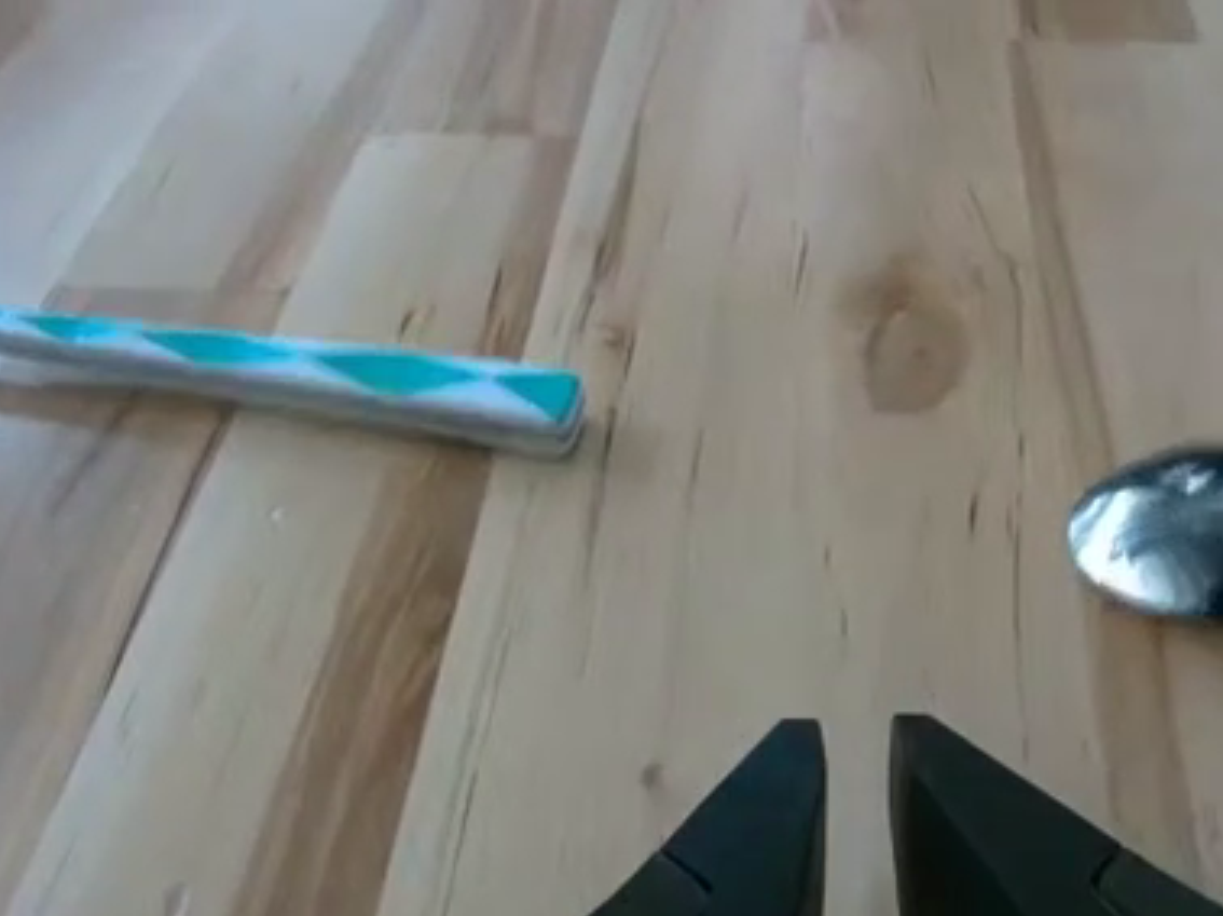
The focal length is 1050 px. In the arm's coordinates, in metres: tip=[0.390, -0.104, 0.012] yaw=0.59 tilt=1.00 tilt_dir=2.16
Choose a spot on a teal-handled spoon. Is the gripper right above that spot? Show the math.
Teal-handled spoon: pixel (247, 351)
Going straight down, the gripper lands at: (853, 851)
Error right in the picture ≈ -0.092 m
Error up in the picture ≈ 0.077 m
Picture right, in the arm's axes = (cos(yaw), sin(yaw)) = (cos(0.59), sin(0.59)) = (0.831, 0.556)
Picture up, in the arm's axes = (-sin(yaw), cos(yaw)) = (-0.556, 0.831)
Move = error right × picture right + error up × picture up = -0.092 × (0.831, 0.556) + 0.077 × (-0.556, 0.831) = (-0.119, 0.013) m
New position = tip + move = (0.390, -0.104) + (-0.119, 0.013) = (0.271, -0.091) m
Distance to move = √((-0.119)² + 0.013²) = 0.120 m
Lined up (within 0.02 m)? 0.120 ≥ 0.02, so no
